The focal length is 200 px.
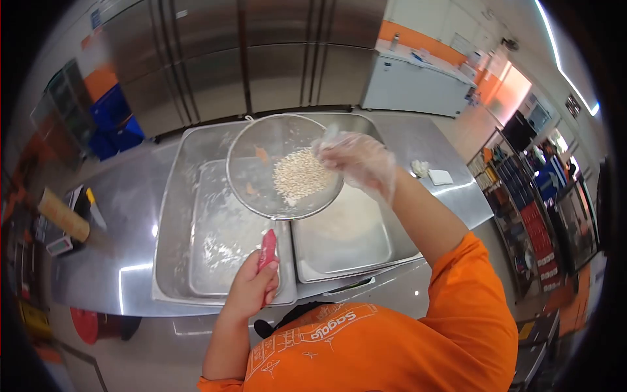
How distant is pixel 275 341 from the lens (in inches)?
9.99

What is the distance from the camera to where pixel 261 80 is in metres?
1.53

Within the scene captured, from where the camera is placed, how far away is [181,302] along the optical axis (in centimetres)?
31.1

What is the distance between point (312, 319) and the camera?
379 mm

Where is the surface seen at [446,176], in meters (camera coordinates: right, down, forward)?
(0.632, -0.129, 0.737)

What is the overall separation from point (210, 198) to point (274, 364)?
0.53 meters

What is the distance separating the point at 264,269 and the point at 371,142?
240 mm

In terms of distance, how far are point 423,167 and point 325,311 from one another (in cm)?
67.6

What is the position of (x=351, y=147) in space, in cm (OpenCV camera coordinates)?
(6.6, -8.3, 27.8)

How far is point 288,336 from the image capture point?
0.870ft

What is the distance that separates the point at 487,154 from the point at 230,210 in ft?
8.14

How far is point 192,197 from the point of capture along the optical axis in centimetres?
57.2

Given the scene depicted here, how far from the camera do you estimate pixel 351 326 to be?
0.24 metres

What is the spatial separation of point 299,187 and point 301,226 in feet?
0.67

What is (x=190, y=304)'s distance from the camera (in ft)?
1.01

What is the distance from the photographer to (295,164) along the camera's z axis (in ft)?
1.34

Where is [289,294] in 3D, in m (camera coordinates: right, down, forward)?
(-0.032, 0.173, 0.360)
